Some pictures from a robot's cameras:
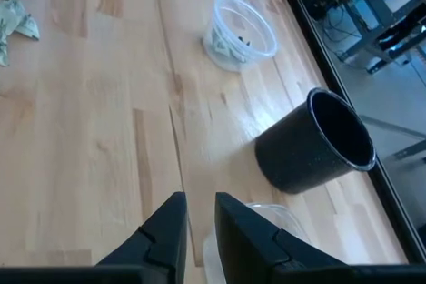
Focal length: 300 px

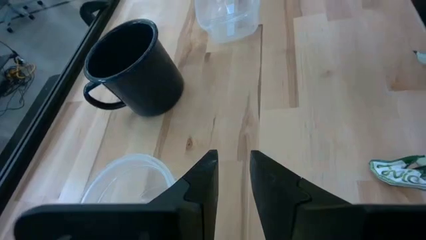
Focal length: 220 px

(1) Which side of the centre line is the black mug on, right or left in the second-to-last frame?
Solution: right
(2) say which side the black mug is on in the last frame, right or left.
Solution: left
